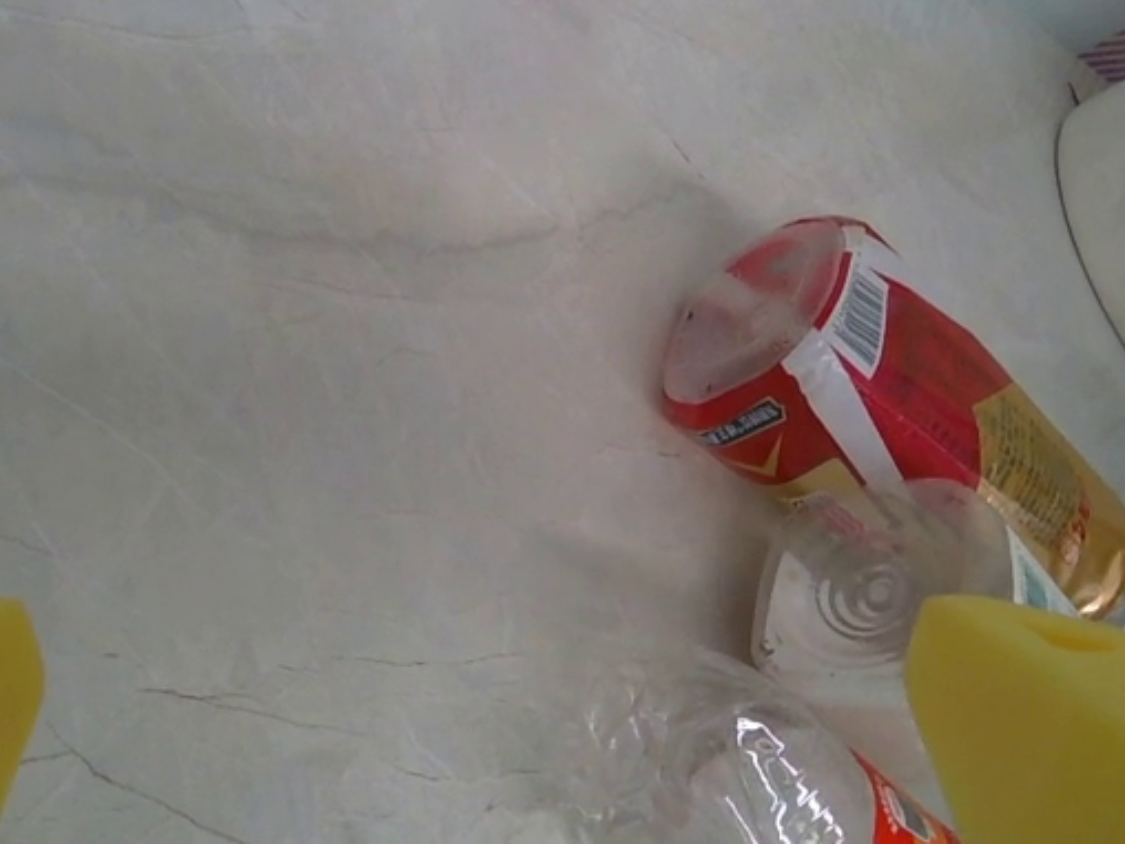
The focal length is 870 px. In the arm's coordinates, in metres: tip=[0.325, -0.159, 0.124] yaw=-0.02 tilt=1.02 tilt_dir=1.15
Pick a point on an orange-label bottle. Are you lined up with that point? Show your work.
Orange-label bottle: pixel (767, 778)
Going straight down, the gripper lands at: (187, 687)
Offset right in the picture ≈ 0.103 m
Offset up in the picture ≈ -0.017 m
Picture right, in the arm's axes = (cos(yaw), sin(yaw)) = (cos(-0.02), sin(-0.02)) = (1.000, -0.020)
Picture up, in the arm's axes = (-sin(yaw), cos(yaw)) = (0.020, 1.000)
Move = offset right · picture right + offset up · picture up = 0.103 · (1.000, -0.020) + (-0.017) · (0.020, 1.000) = (0.103, -0.019) m
New position = tip + move = (0.325, -0.159) + (0.103, -0.019) = (0.428, -0.178) m
Distance to move = √(0.103² + (-0.019)²) = 0.105 m
Lined up (within 0.02 m)? 0.105 ≥ 0.02, so no
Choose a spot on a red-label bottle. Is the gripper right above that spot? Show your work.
Red-label bottle: pixel (878, 393)
Going straight down, the gripper lands at: (187, 687)
Offset right in the picture ≈ 0.146 m
Offset up in the picture ≈ 0.069 m
Picture right, in the arm's axes = (cos(yaw), sin(yaw)) = (cos(-0.02), sin(-0.02)) = (1.000, -0.020)
Picture up, in the arm's axes = (-sin(yaw), cos(yaw)) = (0.020, 1.000)
Move = offset right · picture right + offset up · picture up = 0.146 · (1.000, -0.020) + 0.069 · (0.020, 1.000) = (0.147, 0.066) m
New position = tip + move = (0.325, -0.159) + (0.147, 0.066) = (0.472, -0.093) m
Distance to move = √(0.147² + 0.066²) = 0.161 m
Lined up (within 0.02 m)? 0.161 ≥ 0.02, so no
